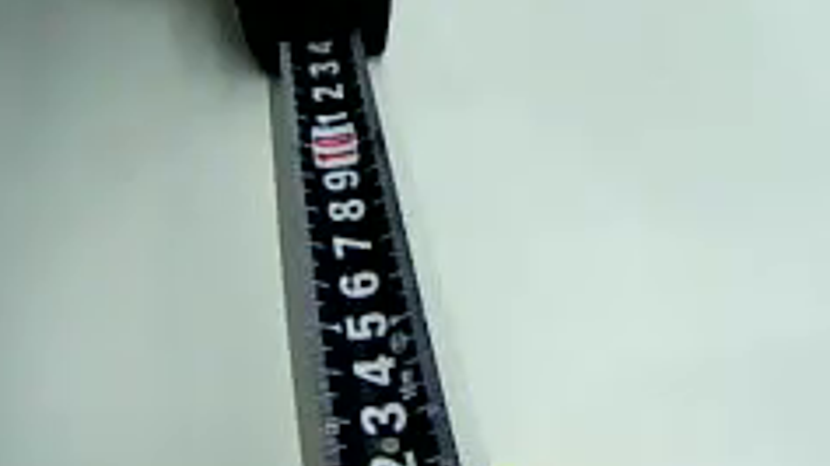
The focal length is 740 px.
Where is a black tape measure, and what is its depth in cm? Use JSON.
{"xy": [355, 303], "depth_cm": 14.8}
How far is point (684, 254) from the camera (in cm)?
16.1
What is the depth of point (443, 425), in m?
0.128
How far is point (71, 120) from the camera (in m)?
0.205
